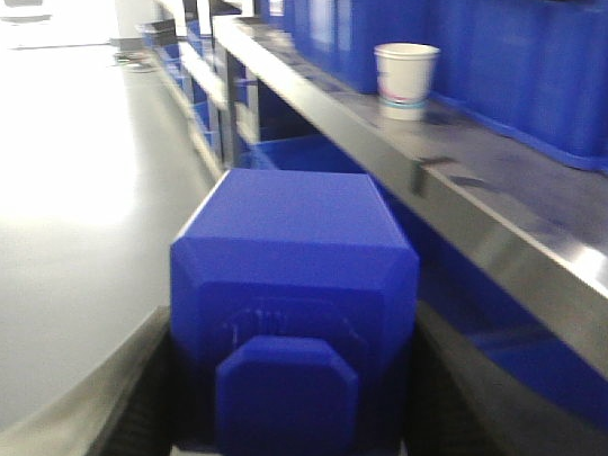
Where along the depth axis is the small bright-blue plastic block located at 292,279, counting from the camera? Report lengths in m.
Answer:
0.105 m
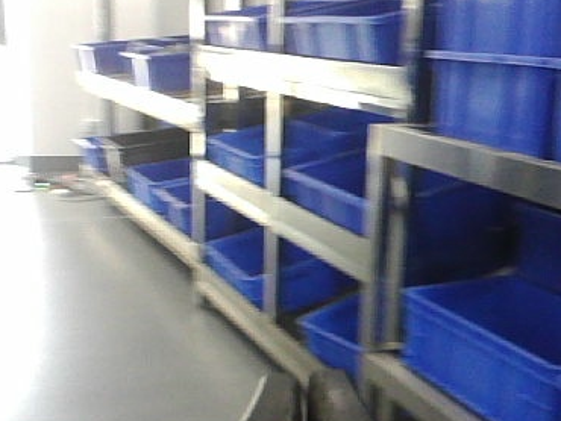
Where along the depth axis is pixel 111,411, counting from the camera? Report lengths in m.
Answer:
2.115 m
